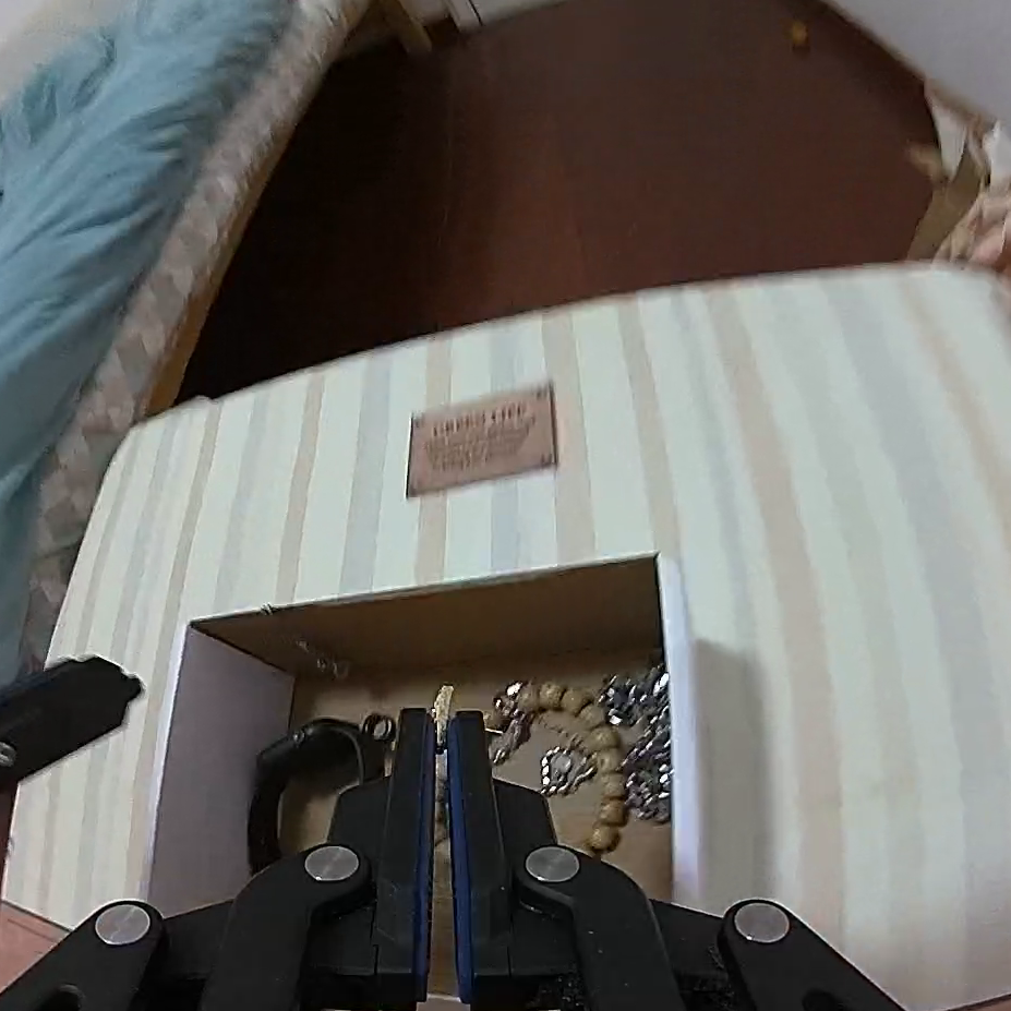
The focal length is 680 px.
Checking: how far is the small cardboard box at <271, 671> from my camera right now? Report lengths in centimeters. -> 27.9 centimeters
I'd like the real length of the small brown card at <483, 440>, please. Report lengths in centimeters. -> 7.2 centimeters
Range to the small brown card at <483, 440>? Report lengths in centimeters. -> 31.0 centimeters
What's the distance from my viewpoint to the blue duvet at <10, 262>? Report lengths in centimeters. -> 49.1 centimeters
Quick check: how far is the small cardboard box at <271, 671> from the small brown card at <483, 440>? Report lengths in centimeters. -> 14.2 centimeters
